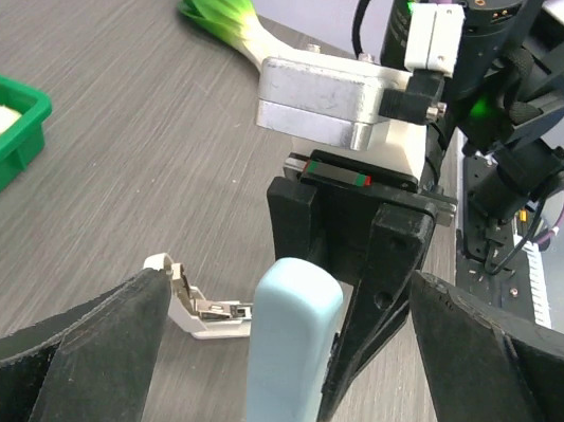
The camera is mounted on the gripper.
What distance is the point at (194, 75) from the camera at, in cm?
58.9

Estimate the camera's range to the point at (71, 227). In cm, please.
40.9

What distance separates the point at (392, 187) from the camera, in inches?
6.9

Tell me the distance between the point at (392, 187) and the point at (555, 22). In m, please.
0.164

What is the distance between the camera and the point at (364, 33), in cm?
73.7

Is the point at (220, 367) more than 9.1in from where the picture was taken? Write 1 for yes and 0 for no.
1

